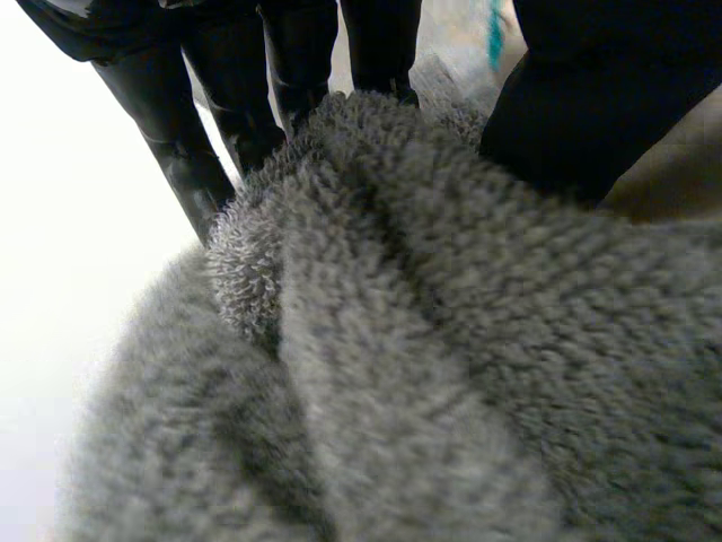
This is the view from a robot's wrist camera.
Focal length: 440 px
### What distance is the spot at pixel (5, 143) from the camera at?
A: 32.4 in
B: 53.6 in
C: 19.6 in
C

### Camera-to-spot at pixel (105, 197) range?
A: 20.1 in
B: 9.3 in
A

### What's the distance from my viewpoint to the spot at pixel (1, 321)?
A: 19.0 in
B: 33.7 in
A

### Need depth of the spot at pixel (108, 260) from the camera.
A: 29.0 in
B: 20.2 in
B

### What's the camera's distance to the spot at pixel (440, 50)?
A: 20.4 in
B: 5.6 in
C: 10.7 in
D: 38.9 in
A

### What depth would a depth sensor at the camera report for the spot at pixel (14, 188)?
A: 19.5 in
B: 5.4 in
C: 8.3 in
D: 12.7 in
A

